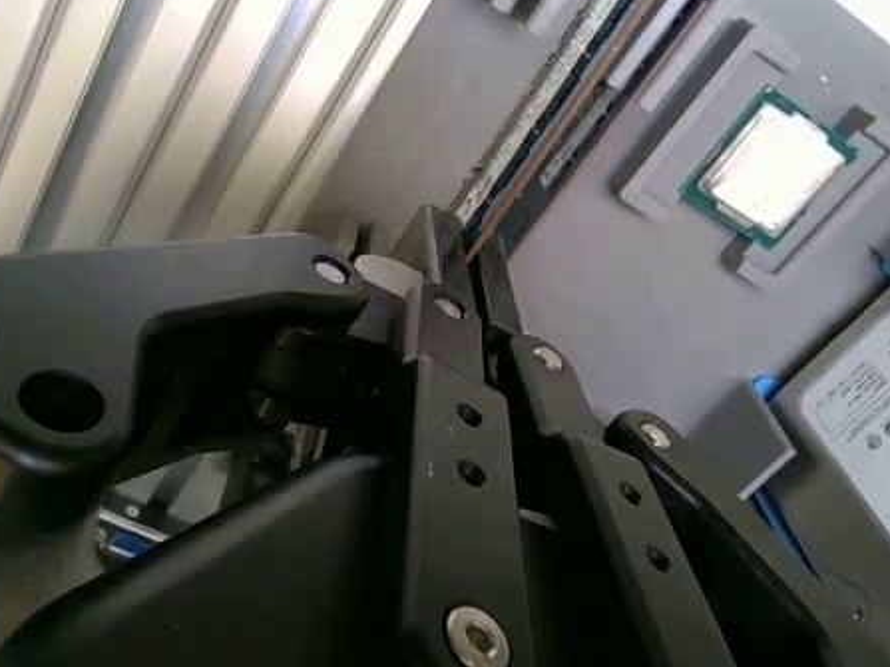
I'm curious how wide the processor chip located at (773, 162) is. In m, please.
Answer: 0.04 m
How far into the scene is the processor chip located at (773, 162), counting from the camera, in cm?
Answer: 22 cm
